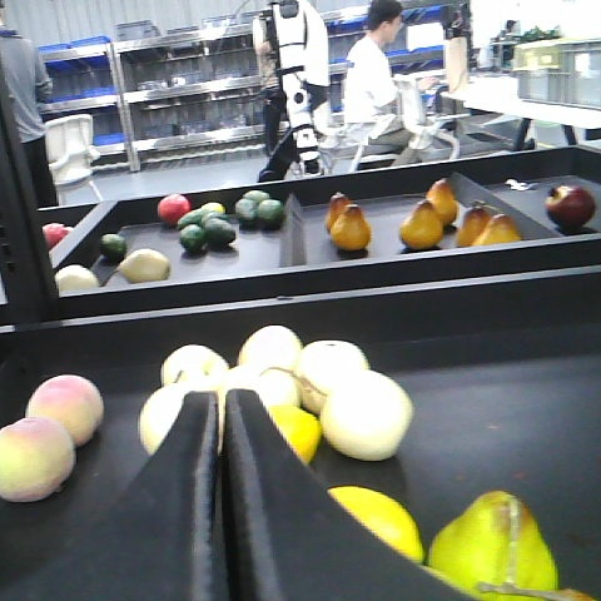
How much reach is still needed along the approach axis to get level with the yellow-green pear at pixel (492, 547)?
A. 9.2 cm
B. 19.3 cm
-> B
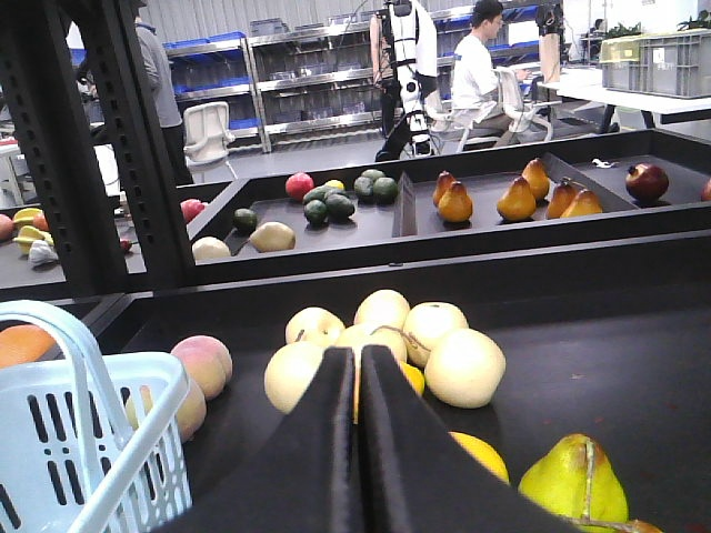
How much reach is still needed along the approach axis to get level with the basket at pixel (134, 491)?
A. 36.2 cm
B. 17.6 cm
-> B
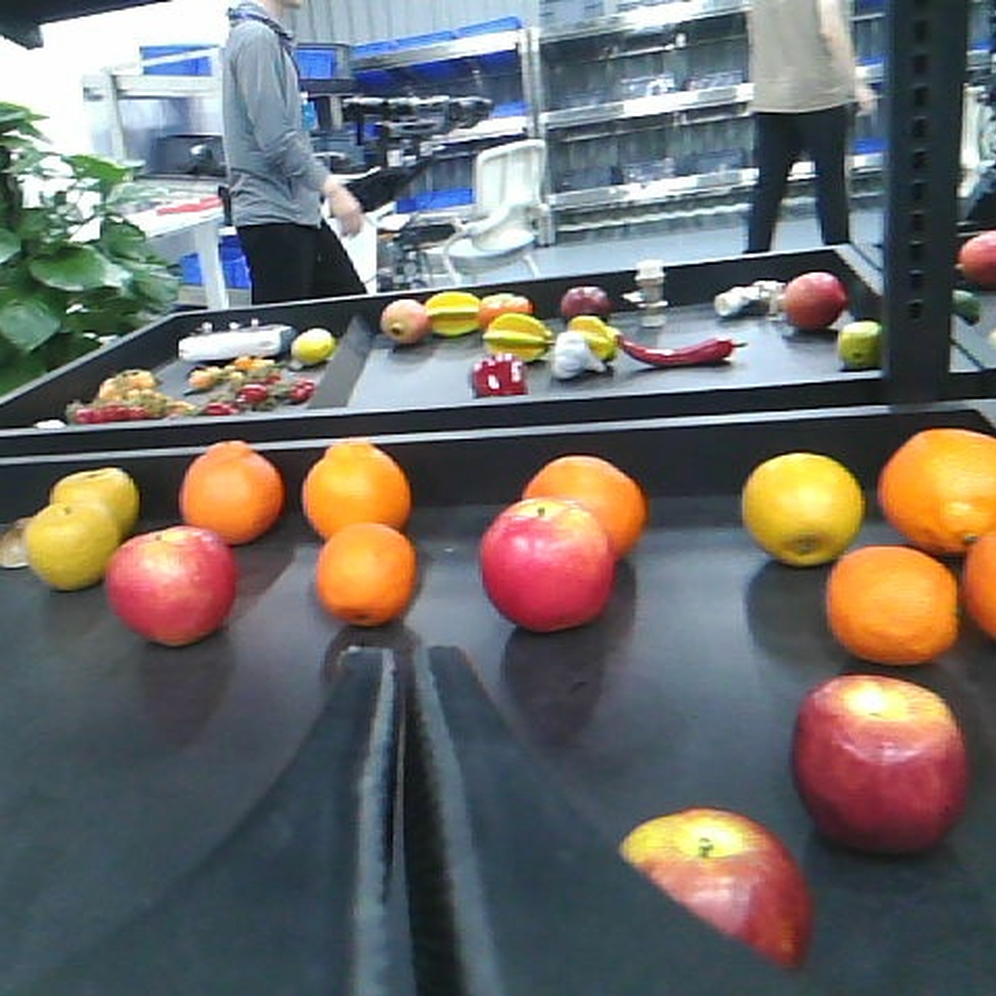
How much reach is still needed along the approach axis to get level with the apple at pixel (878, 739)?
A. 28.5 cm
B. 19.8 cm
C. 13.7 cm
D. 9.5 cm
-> A
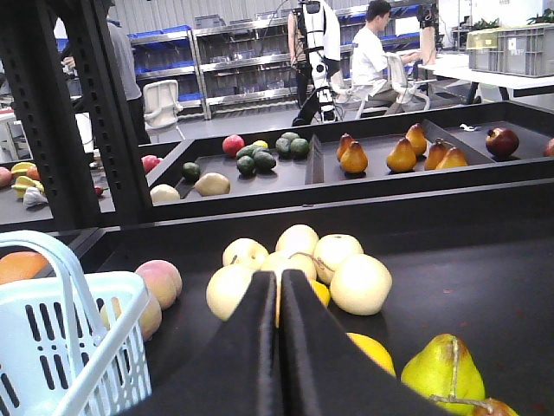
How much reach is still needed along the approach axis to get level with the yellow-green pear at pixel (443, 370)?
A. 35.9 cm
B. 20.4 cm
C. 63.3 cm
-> B
